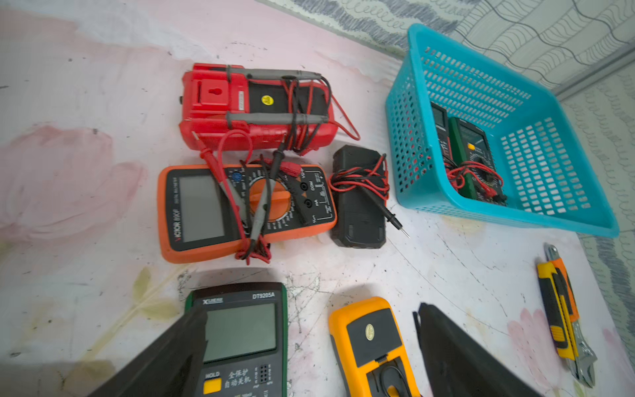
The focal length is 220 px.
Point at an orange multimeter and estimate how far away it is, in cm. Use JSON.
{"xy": [367, 341], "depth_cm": 21.7}
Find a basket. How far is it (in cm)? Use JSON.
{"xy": [552, 188], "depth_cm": 40.2}
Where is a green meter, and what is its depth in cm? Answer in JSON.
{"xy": [243, 368], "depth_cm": 18.3}
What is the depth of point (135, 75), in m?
0.261
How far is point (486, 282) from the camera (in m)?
0.345
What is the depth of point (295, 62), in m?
0.360
